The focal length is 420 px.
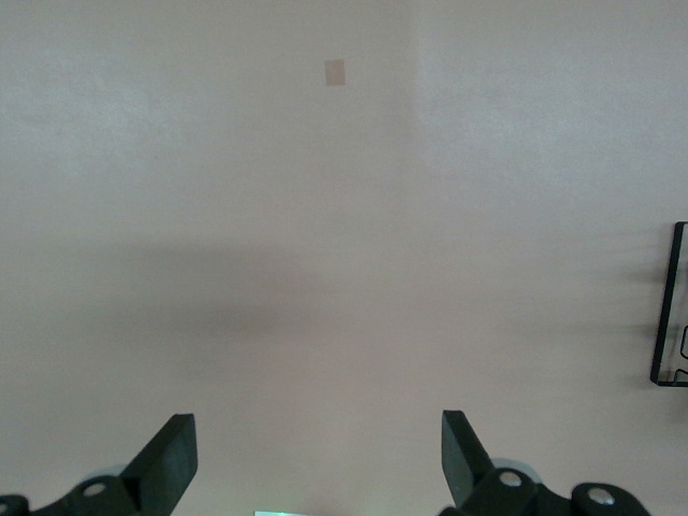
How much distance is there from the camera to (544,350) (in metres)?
0.572

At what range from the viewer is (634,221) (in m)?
0.534

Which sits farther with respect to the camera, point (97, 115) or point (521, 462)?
point (521, 462)

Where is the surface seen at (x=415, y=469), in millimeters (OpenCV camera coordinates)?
(101, 306, 614)

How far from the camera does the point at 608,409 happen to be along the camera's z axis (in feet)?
1.924

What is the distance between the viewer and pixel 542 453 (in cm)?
60.3

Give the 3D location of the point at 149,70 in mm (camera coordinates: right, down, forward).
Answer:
(-245, -239, 513)

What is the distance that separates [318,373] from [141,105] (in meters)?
0.422

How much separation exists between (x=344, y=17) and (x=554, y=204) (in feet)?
1.144

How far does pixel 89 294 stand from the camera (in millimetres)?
573

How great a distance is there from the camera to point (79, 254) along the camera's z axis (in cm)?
56.2

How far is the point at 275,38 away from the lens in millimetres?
501

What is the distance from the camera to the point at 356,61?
50.4 cm

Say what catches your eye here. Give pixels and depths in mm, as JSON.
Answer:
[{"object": "holder", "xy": [669, 323], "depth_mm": 559}]

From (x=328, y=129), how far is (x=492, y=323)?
0.336 meters

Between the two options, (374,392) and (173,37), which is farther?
(374,392)

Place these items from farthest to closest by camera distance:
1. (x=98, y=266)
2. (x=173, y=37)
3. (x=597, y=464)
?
(x=597, y=464)
(x=98, y=266)
(x=173, y=37)

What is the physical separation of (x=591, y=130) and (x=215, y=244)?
1.643 feet
